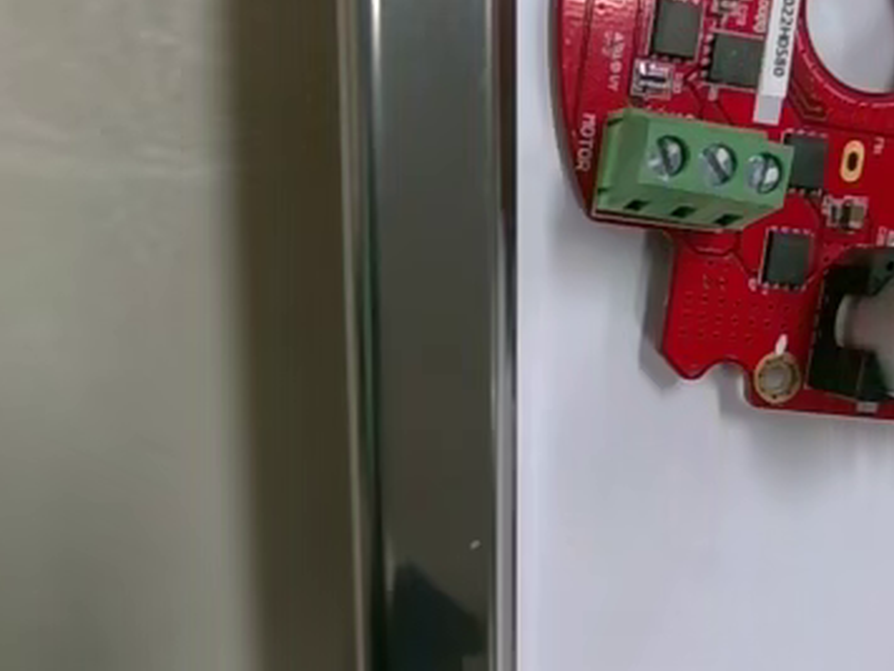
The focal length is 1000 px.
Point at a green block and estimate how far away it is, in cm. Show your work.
Location: (639, 164)
Edges: (602, 159), (787, 191)
Size in the image = √((787 − 602)² + (191 − 159)²) = 188 px
Physical size ≈ 2.1 cm
Distance = focal length × physical size ÷ size in the image = 1000 × 2.1 ÷ 188 = 11.2 cm
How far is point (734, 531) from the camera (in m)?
0.13
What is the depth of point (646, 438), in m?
0.12
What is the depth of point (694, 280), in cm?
11.8
